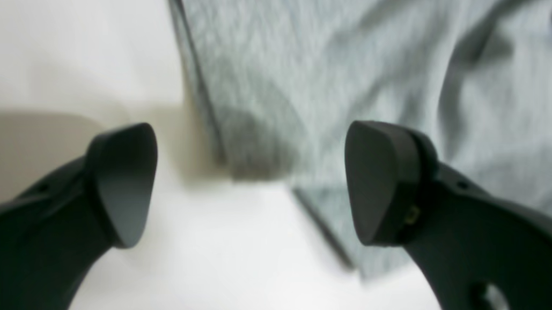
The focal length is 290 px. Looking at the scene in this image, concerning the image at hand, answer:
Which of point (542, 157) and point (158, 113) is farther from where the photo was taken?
point (542, 157)

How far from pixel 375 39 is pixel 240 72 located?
3.38 inches

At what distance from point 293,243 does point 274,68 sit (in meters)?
0.094

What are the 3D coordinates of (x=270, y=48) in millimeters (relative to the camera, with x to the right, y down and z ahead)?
(-4, -58, 161)

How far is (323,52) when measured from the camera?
17.0cm

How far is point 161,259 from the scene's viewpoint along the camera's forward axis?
0.428ft

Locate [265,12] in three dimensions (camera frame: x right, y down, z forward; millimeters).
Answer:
(-6, -79, 162)

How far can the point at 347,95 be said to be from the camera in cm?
17.0

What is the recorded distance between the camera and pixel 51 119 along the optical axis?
126 millimetres

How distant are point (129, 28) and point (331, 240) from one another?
0.489ft

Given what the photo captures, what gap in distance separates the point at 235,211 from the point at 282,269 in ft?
0.121

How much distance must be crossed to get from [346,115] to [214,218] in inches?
3.61

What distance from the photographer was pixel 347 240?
15.6 cm

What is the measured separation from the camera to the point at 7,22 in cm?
12.6

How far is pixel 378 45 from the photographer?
0.179 m

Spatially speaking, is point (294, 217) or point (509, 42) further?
point (509, 42)

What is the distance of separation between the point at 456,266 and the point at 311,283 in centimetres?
9.1

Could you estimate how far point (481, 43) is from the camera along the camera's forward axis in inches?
8.02

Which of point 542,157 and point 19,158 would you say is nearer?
point 19,158

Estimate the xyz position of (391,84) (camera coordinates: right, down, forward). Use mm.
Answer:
(68, -42, 178)

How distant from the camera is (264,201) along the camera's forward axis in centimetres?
14.7
